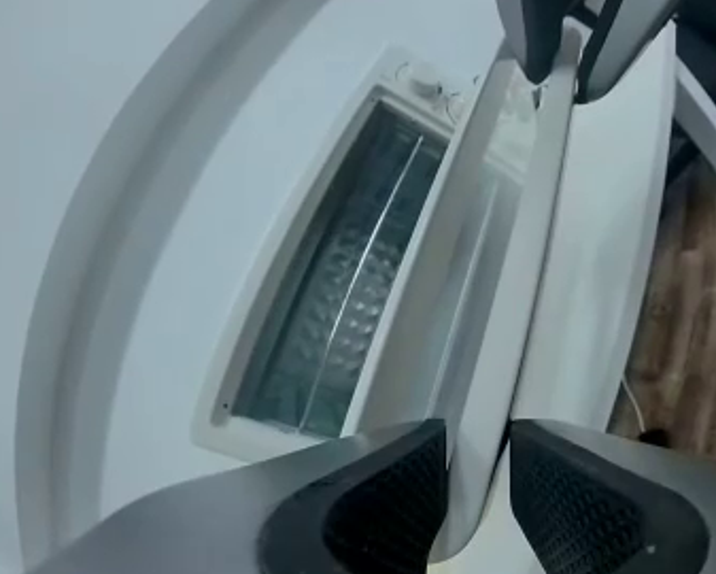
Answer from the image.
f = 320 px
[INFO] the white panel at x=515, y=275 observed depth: 11.6 centimetres
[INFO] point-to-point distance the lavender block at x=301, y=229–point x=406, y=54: no lavender block in view
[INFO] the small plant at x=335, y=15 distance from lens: not in view
